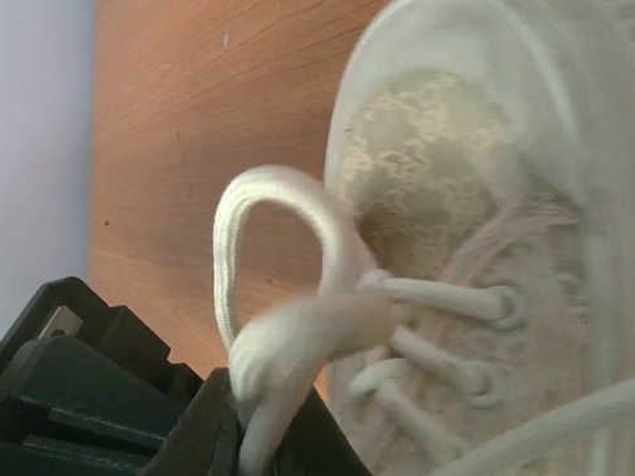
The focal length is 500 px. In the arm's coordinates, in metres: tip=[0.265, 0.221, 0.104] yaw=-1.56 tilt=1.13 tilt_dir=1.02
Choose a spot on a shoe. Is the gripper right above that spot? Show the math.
Shoe: pixel (483, 320)
Spot straight below the gripper: (397, 369)
Offset right in the image ≈ 0.017 m
Offset up in the image ≈ 0.013 m
Image right, in the arm's axes = (cos(yaw), sin(yaw)) = (cos(-1.56), sin(-1.56)) = (0.011, -1.000)
Image up, in the arm's axes = (-sin(yaw), cos(yaw)) = (1.000, 0.011)
Move = offset right × image right + offset up × image up = 0.017 × (0.011, -1.000) + 0.013 × (1.000, 0.011) = (0.013, -0.017) m
Goal = tip + move = (0.265, 0.221) + (0.013, -0.017) = (0.278, 0.204) m
Length of the move = √(0.013² + (-0.017)²) = 0.021 m
Lined up (within 0.02 m)? 0.021 ≥ 0.02, so no
